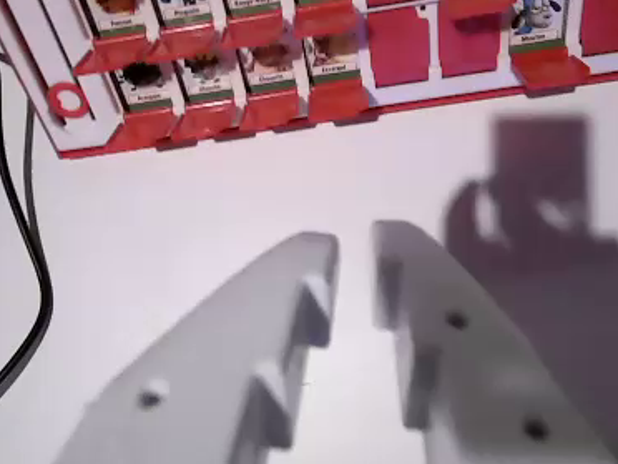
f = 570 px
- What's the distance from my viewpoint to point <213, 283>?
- 11.3 in
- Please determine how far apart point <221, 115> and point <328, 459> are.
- 6.6 in
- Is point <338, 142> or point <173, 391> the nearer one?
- point <173, 391>
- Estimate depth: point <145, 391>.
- 2.6 in
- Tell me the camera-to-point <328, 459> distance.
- 10.8 in
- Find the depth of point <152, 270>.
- 11.5 in
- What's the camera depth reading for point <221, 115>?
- 10.6 in
